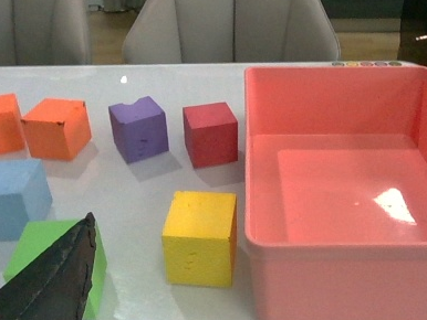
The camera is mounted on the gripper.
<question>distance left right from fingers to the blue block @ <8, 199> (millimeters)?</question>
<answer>Left by 223 mm</answer>
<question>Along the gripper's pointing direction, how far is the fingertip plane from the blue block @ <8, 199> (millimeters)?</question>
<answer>263 mm</answer>
